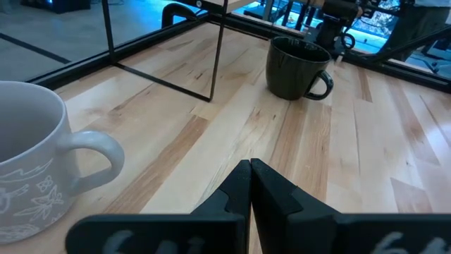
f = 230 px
Input: I'd like to know the width of the black mug @ <296, 67>.
Output: 4.0 inches.
Input: Distance between the black mug @ <296, 67> and the grey-white mug @ <35, 162> please
Output: 13.9 inches.
